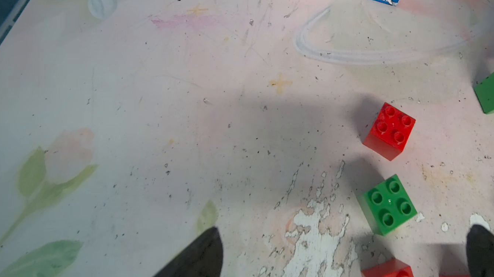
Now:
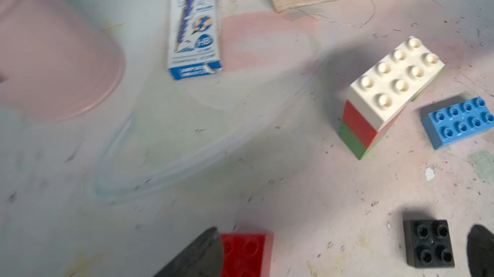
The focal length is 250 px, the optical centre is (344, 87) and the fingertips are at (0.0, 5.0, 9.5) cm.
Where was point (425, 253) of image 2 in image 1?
out of view
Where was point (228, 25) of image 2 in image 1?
out of view
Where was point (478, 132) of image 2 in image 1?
out of view
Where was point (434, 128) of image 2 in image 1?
out of view
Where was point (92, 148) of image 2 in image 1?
[300, 16]
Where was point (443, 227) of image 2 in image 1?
out of view
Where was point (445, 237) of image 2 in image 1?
out of view
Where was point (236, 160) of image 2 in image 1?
[389, 71]
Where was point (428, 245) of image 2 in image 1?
out of view
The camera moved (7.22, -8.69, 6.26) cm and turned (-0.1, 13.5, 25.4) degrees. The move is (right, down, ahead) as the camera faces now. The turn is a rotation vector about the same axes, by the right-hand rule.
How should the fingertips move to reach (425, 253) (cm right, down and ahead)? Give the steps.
Same point in image 1: out of view, so can't triangulate
Depth by eye ≈ 19.2 cm
Right of the camera ≈ 6.3 cm
Down from the camera ≈ 11.9 cm
From the fingertips = (right, down, depth) - fingertips = (6.3, 11.9, 19.2) - (0.0, 5.0, 9.5) = (6.3, 6.9, 9.7) cm
Would closing now pinch that exact spot? no
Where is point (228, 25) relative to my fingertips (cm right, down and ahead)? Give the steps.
Same point in image 1: out of view, so can't triangulate
Depth by eye ≈ 29.2 cm
Right of the camera ≈ -13.6 cm
Down from the camera ≈ -6.9 cm
From the fingertips = (right, down, depth) - fingertips = (-13.6, -6.9, 29.2) - (0.0, 5.0, 9.5) = (-13.6, -11.9, 19.7) cm
Would closing now pinch that exact spot? no
